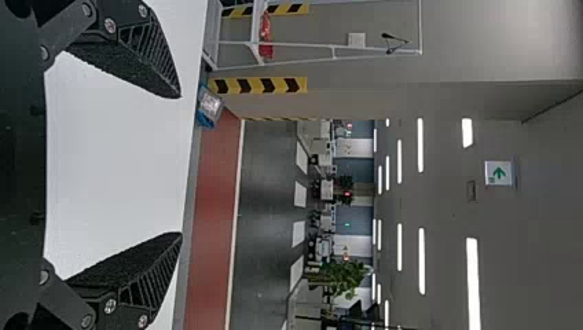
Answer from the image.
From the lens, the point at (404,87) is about 2.2 m away.
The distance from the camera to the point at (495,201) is 3.2 m.
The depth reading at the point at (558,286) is 2.2 m.
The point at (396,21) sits 2.2 m from the camera.
